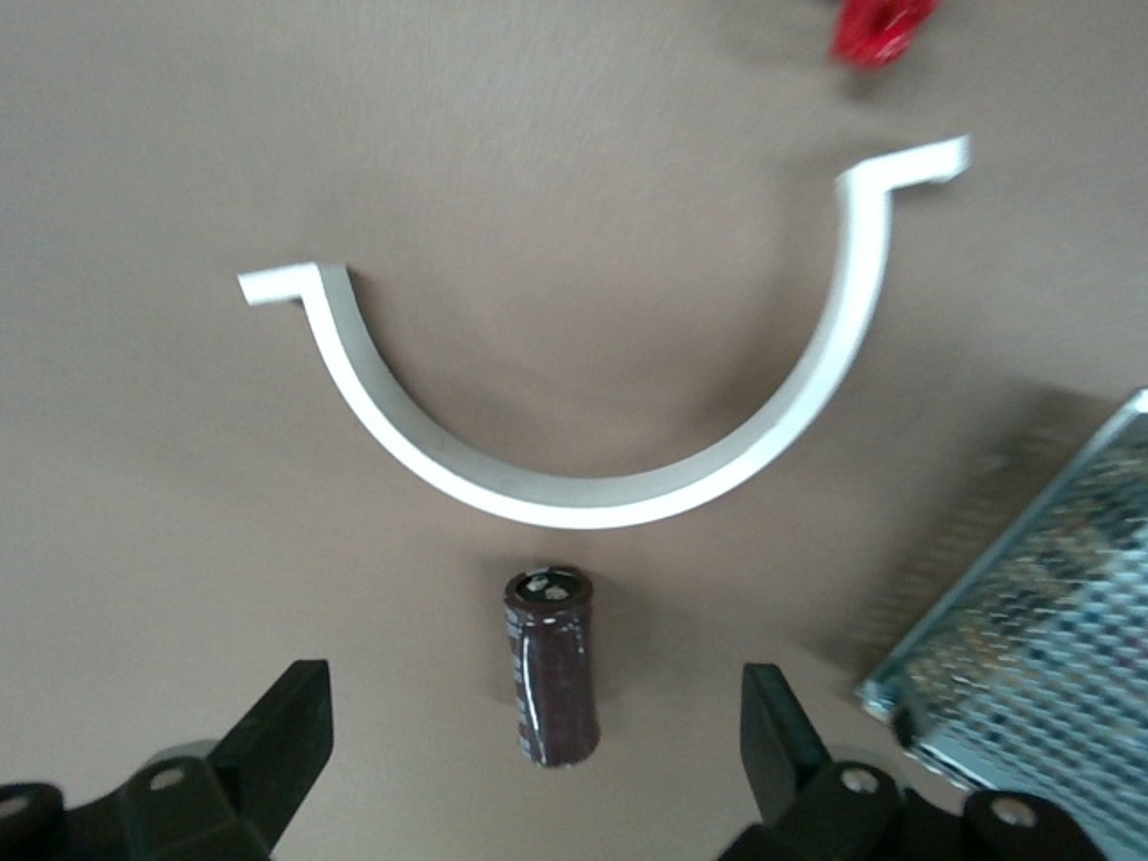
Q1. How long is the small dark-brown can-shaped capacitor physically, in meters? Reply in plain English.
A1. 0.066 meters, roughly.

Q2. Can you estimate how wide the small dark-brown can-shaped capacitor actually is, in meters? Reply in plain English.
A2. I'd put it at 0.025 meters.

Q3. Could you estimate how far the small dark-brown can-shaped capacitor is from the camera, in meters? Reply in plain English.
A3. Maybe 0.228 meters.

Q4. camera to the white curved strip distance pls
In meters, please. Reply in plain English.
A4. Approximately 0.210 meters.

